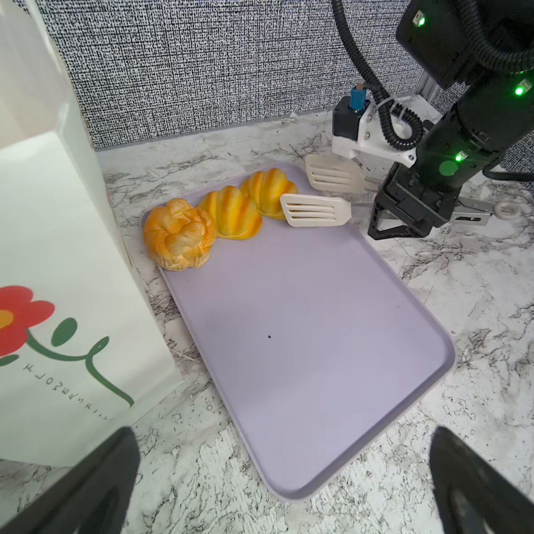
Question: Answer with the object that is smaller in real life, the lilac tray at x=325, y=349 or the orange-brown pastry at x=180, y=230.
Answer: orange-brown pastry

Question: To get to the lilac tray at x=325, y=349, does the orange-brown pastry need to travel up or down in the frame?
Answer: down

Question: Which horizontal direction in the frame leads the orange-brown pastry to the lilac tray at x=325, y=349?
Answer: right

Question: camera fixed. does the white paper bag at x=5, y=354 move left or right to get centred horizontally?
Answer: right

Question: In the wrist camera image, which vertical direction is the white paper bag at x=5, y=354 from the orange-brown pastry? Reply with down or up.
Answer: down

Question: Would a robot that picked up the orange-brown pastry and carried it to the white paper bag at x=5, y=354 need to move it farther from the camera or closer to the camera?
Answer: closer

